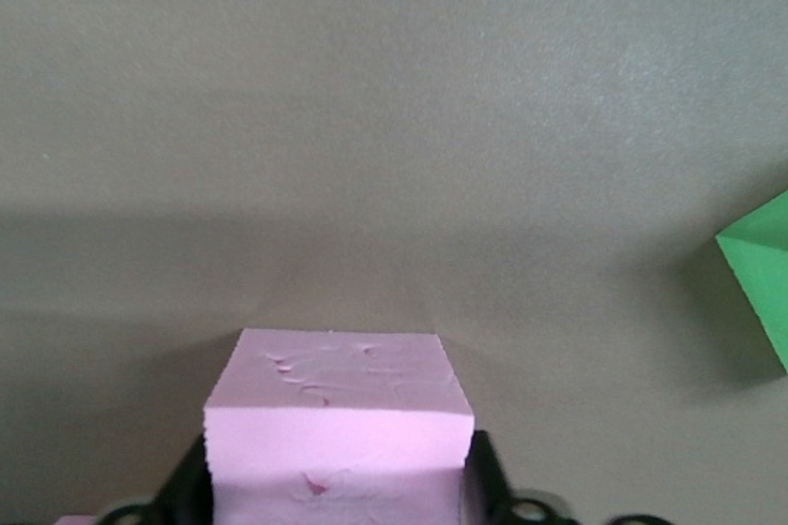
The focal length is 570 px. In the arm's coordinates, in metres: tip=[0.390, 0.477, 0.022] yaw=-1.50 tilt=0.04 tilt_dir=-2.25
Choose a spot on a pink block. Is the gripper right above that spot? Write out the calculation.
Pink block: at (336, 399)
Going straight down, the gripper lands at: (343, 454)
Error right in the picture ≈ 0.000 m
Error up in the picture ≈ 0.030 m
Picture right, in the arm's axes = (cos(yaw), sin(yaw)) = (cos(-1.50), sin(-1.50)) = (0.071, -0.997)
Picture up, in the arm's axes = (-sin(yaw), cos(yaw)) = (0.997, 0.071)
Move = error right × picture right + error up × picture up = 0.000 × (0.071, -0.997) + 0.030 × (0.997, 0.071) = (0.030, 0.002) m
New position = tip + move = (0.390, 0.477) + (0.030, 0.002) = (0.420, 0.479) m
Length of the move = √(0.030² + 0.002²) = 0.030 m
Lined up (within 0.02 m)? 0.030 ≥ 0.02, so no
